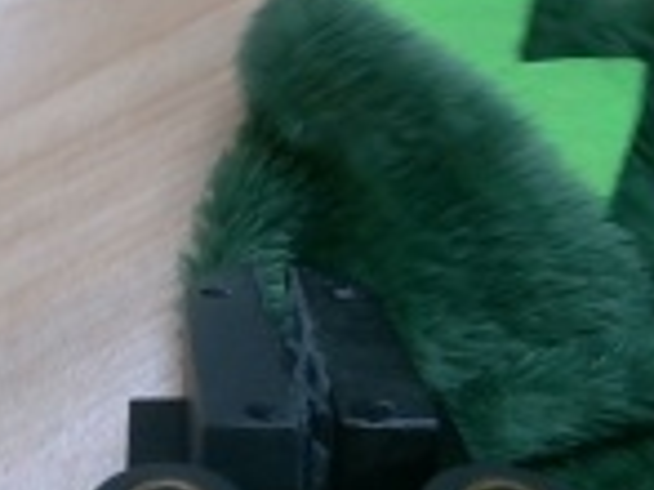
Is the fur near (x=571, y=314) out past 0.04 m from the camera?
yes
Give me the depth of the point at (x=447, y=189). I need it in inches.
3.9 in
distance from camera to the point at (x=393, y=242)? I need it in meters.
0.102 m
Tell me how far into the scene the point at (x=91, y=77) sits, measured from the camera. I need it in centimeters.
13.7 cm
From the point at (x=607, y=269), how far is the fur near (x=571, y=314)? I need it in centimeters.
0.6 cm
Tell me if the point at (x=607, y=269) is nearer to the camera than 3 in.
no
